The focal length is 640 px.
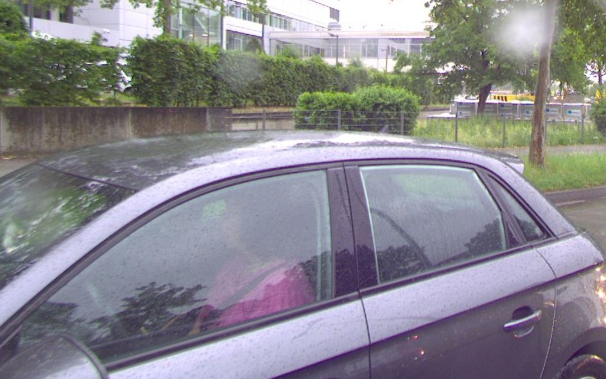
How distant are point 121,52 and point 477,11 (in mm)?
21020

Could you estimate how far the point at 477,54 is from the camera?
102ft

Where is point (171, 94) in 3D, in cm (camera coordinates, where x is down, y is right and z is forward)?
(-260, -359, 1863)

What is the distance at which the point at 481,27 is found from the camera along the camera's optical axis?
33160 millimetres

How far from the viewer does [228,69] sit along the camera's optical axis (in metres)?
21.3

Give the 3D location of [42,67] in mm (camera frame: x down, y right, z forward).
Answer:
(-2938, -6236, 16766)

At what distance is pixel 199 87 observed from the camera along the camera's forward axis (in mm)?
19990

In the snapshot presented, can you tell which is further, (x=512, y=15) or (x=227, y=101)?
(x=512, y=15)

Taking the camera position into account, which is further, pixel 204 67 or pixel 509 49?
pixel 509 49

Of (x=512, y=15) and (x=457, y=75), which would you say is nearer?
(x=512, y=15)

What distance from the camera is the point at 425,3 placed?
1485cm

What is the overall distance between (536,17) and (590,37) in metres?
2.21

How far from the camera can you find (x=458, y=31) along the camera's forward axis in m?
31.8

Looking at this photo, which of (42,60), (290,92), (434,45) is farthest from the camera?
(434,45)

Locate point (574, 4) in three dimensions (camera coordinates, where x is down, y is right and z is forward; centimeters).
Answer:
(-444, 680, 1480)

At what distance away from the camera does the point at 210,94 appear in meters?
21.3

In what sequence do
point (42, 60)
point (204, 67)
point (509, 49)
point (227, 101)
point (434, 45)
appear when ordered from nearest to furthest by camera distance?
point (42, 60) < point (204, 67) < point (227, 101) < point (509, 49) < point (434, 45)

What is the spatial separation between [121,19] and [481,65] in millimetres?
33642

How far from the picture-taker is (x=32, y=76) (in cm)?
1670

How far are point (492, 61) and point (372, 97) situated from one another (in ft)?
42.1

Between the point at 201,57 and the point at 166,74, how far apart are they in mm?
1414

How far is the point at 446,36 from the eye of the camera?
31.9 metres

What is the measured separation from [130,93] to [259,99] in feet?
20.9
